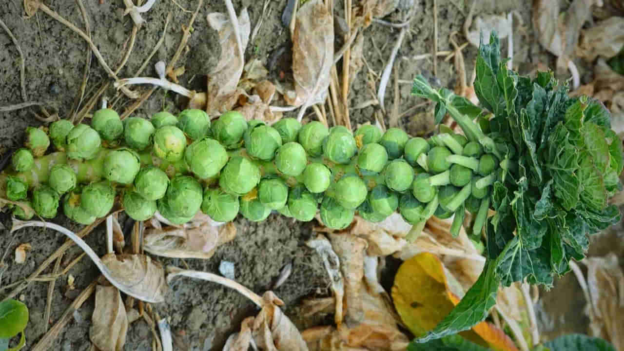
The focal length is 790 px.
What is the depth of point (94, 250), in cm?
71.9
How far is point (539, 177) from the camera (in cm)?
54.8
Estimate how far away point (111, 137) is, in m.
0.608
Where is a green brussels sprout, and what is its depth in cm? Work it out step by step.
Position in the image: (206, 157)
Edges: (184, 157), (228, 157)
Size in pixels = 228 - 184 = 44 px
Physical size ~ 3.2 cm
Distance from the camera = focal length * physical size / size in pixels = 790 * 3.2 / 44 = 57.5 cm
